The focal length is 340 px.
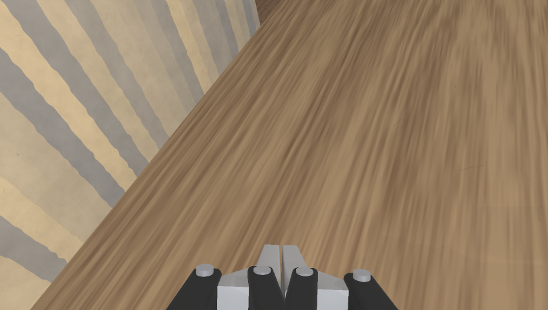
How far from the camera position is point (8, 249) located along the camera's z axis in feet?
1.666

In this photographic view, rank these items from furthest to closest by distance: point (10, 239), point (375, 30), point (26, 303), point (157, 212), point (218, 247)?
point (26, 303), point (10, 239), point (375, 30), point (157, 212), point (218, 247)

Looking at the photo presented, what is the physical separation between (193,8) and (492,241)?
0.753 m

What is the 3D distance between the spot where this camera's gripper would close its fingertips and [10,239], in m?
0.566

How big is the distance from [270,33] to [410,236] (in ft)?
1.157

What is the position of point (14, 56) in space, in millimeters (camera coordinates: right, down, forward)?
(-360, -137, 467)

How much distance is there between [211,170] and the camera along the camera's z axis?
328mm

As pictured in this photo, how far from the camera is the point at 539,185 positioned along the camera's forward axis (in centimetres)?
25.7

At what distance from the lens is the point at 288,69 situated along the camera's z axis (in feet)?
1.374

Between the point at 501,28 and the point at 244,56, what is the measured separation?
1.035 feet

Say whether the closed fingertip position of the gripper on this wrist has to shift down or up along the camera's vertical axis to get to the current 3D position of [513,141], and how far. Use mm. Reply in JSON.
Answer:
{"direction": "up", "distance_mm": 53}

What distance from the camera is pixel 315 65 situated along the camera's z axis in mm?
414

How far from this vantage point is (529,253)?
0.226 metres

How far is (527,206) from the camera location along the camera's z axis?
248 mm

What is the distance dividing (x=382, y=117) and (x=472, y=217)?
12.5 cm

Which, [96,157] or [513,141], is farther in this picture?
[96,157]

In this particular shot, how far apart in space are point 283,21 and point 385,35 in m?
0.155

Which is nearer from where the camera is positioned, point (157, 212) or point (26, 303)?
point (157, 212)

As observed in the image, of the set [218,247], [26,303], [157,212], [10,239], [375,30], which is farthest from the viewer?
[26,303]

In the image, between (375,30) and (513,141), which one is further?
(375,30)

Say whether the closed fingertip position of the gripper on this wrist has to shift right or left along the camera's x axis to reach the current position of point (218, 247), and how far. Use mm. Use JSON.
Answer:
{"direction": "left", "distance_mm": 46}

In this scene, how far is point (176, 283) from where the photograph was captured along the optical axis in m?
0.256

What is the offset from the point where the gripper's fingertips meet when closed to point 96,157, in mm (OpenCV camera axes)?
(-328, -36, 500)

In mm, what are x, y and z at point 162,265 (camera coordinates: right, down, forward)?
(-89, 88, 268)

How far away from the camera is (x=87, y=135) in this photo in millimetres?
593

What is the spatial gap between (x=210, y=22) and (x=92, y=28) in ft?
1.103

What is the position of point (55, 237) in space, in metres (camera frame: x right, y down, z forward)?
(-0.372, 0.142, 0.575)
